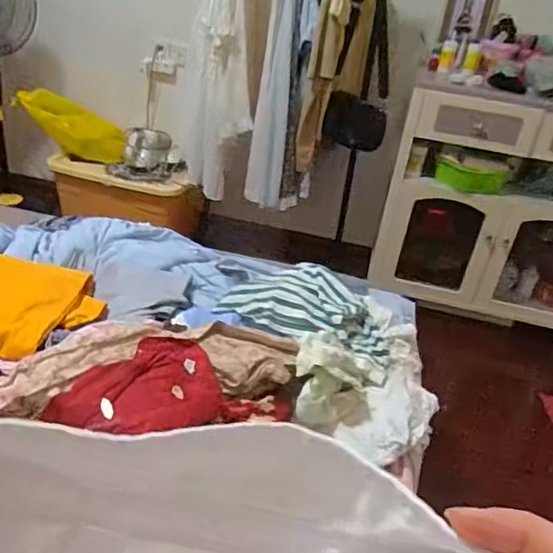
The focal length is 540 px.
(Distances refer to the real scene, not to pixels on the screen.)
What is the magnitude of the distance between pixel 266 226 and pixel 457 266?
812 millimetres

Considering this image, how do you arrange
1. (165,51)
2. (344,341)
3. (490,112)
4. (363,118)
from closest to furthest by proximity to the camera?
(344,341) → (490,112) → (363,118) → (165,51)

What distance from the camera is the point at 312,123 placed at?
2.11 meters

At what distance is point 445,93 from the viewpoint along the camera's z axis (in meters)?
1.96

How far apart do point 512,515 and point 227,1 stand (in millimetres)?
2177

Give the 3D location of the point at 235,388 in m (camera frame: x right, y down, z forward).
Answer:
(-0.070, 0.192, 0.922)

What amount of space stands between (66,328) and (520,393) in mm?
1922

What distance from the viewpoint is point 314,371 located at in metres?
0.94

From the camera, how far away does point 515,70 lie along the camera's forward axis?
2049mm

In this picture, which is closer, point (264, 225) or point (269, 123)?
point (269, 123)

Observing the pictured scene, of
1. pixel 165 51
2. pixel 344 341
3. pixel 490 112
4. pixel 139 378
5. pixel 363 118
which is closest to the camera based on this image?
pixel 139 378

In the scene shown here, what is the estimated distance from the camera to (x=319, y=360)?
3.057ft

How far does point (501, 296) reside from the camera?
93.52 inches

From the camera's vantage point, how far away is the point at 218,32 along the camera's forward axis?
206.5 cm

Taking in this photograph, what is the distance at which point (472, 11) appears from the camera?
2.18 meters

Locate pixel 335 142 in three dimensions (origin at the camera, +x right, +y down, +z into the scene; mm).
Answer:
(235, -539, 2183)

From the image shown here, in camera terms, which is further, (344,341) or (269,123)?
(269,123)

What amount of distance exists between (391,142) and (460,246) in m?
0.57

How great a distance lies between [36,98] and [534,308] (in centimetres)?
237.2

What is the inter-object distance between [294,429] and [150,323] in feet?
2.87

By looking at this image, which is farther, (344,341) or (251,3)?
(251,3)

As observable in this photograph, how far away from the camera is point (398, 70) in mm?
2323

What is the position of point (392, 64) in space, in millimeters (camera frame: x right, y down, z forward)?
(493, -902, 2315)
